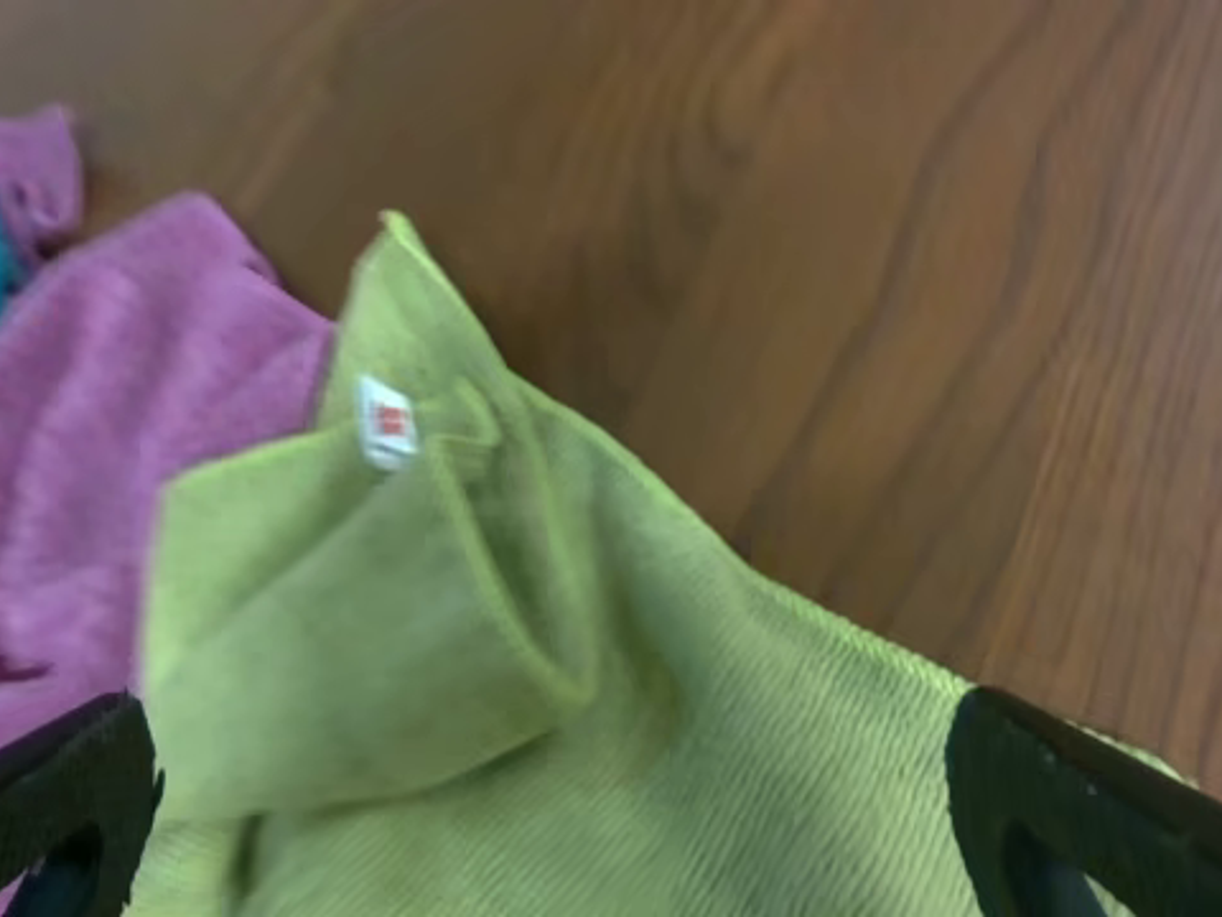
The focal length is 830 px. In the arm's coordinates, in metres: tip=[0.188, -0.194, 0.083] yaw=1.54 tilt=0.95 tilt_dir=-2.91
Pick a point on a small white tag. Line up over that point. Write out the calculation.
Small white tag: pixel (385, 406)
Spot straight below the gripper: (687, 812)
Offset right in the picture ≈ -0.066 m
Offset up in the picture ≈ 0.094 m
Picture right, in the arm's axes = (cos(yaw), sin(yaw)) = (cos(1.54), sin(1.54)) = (0.031, 1.000)
Picture up, in the arm's axes = (-sin(yaw), cos(yaw)) = (-1.000, 0.031)
Move = offset right × picture right + offset up × picture up = -0.066 × (0.031, 1.000) + 0.094 × (-1.000, 0.031) = (-0.096, -0.063) m
New position = tip + move = (0.188, -0.194) + (-0.096, -0.063) = (0.092, -0.257) m
Distance to move = √((-0.096)² + (-0.063)²) = 0.115 m
Already lined up (within 0.02 m)? 0.115 ≥ 0.02, so no
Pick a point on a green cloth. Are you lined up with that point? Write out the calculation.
Green cloth: pixel (505, 711)
Spot straight below the gripper: (687, 812)
Offset right in the picture ≈ -0.032 m
Offset up in the picture ≈ 0.018 m
Picture right, in the arm's axes = (cos(yaw), sin(yaw)) = (cos(1.54), sin(1.54)) = (0.031, 1.000)
Picture up, in the arm's axes = (-sin(yaw), cos(yaw)) = (-1.000, 0.031)
Move = offset right × picture right + offset up × picture up = -0.032 × (0.031, 1.000) + 0.018 × (-1.000, 0.031) = (-0.019, -0.031) m
New position = tip + move = (0.188, -0.194) + (-0.019, -0.031) = (0.169, -0.225) m
Distance to move = √((-0.019)² + (-0.031)²) = 0.036 m
Lined up (within 0.02 m)? 0.036 ≥ 0.02, so no
